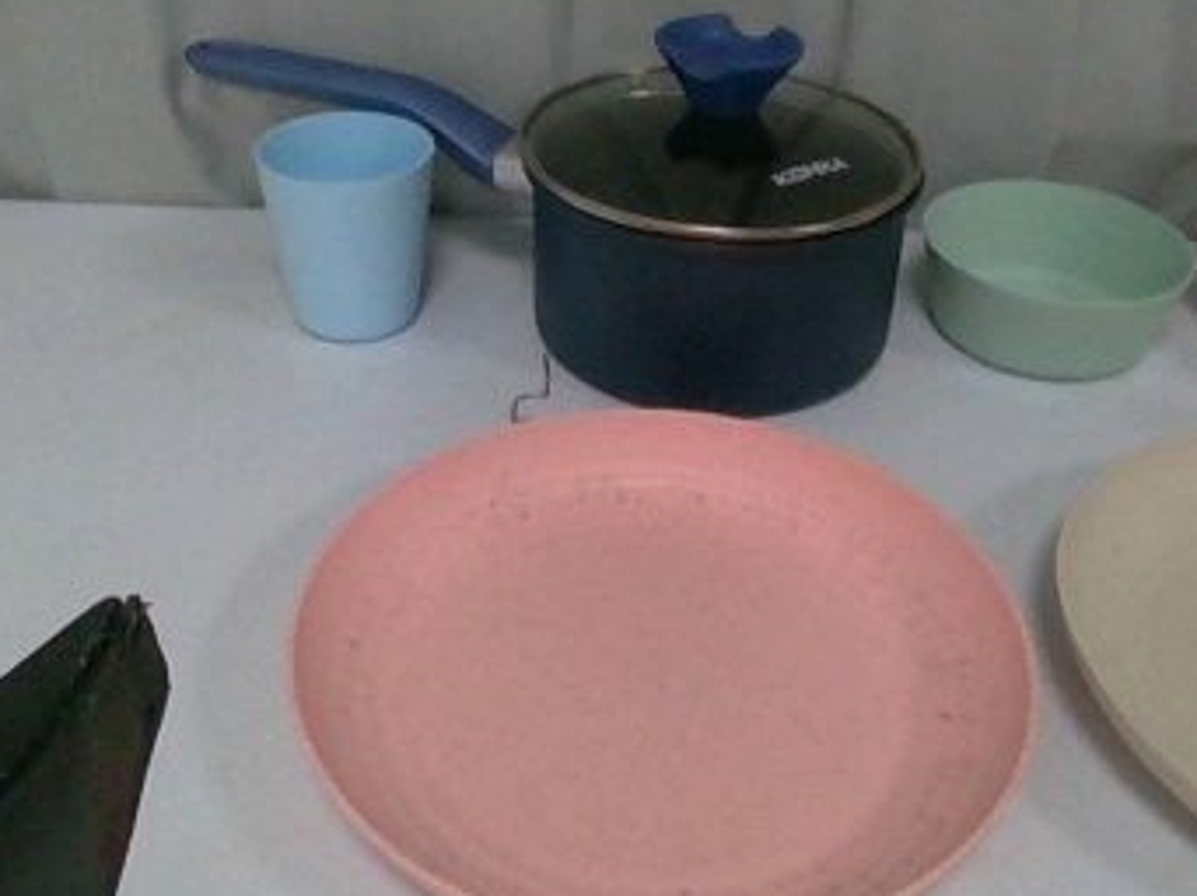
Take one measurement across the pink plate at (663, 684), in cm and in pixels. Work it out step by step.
Actual span ~ 22.2 cm
Opposite edges: (295, 687), (1034, 687)
Span in the image = 1034 - 295 = 739 px
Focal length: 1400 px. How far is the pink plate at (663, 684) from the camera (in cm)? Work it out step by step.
Depth = focal length * actual span / span in the image = 1400 * 22.2 / 739 = 42.1 cm
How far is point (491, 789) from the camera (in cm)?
40.8
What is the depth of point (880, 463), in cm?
55.6
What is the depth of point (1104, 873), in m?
0.391
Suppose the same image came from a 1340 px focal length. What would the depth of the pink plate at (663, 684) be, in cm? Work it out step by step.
Depth = focal length * actual span / span in the image = 1340 * 22.2 / 739 = 40.3 cm
